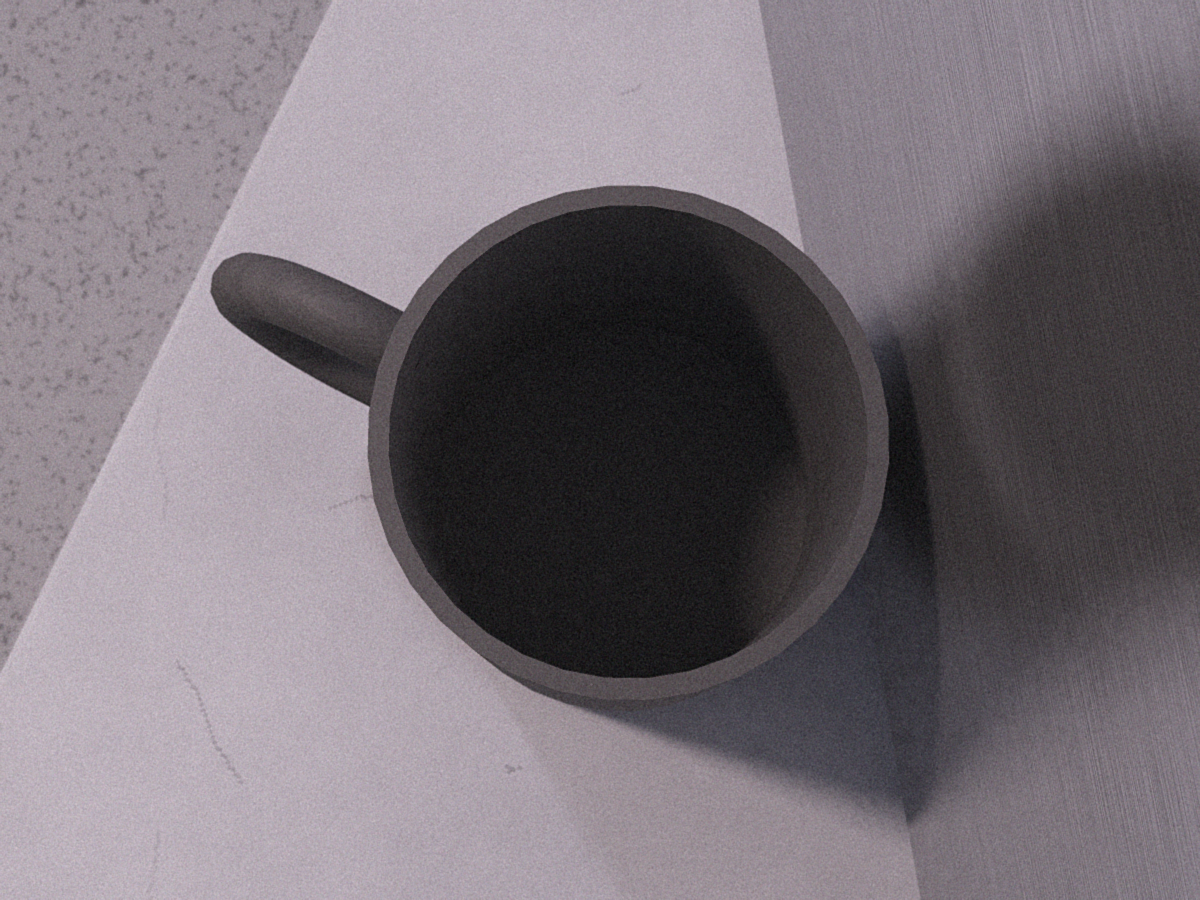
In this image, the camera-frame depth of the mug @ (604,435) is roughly 14 inches.
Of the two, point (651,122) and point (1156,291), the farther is point (651,122).
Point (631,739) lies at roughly 14 inches from the camera.
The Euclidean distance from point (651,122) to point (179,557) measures 5 inches.
